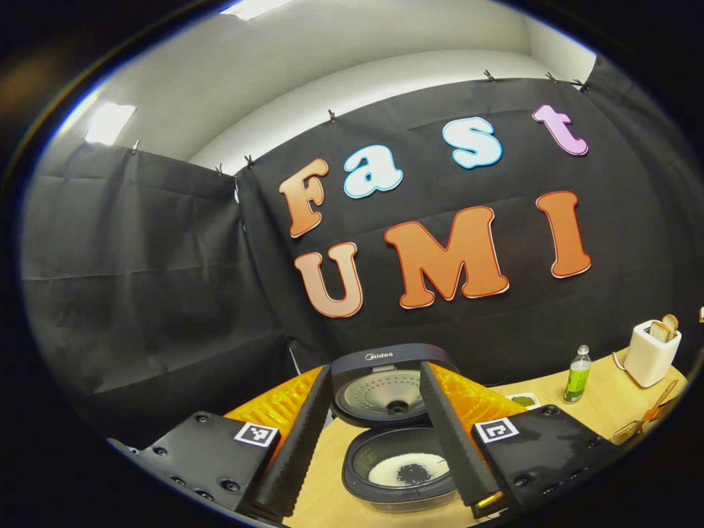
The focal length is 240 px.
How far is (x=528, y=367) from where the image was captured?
0.58m

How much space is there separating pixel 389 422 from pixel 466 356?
1.488 feet

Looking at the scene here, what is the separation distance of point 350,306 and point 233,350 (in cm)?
54.2

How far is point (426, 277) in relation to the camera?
744 mm

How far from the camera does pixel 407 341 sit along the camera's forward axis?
796mm

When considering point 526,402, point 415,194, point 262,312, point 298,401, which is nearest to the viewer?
point 298,401

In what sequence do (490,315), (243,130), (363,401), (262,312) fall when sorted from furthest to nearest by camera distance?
(243,130)
(262,312)
(490,315)
(363,401)

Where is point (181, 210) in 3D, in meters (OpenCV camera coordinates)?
(-0.758, -0.267, 0.808)

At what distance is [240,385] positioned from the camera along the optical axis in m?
0.77

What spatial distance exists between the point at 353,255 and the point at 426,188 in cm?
38.6

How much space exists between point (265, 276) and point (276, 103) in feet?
4.35

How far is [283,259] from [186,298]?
1.690 feet

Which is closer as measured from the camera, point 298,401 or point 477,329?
point 298,401

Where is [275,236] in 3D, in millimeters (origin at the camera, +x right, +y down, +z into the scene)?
(-383, -155, 1116)

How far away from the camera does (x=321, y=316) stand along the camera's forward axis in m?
1.04

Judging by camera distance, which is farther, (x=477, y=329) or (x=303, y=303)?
(x=303, y=303)

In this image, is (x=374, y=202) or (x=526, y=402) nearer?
(x=526, y=402)

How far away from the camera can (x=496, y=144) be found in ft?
1.96

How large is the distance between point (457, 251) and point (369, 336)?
505 mm

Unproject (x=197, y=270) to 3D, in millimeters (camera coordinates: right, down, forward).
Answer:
(-639, 31, 816)

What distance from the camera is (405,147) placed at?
772 mm

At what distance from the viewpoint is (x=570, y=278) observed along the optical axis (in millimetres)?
514

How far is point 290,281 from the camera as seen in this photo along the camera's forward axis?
1102mm
